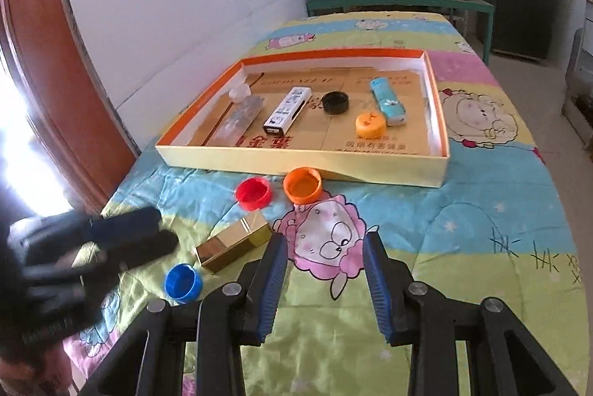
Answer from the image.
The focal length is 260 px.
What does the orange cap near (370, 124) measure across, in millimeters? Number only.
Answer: 30
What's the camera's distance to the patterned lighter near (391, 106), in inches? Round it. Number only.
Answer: 10
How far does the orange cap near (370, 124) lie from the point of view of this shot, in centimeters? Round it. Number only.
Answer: 25
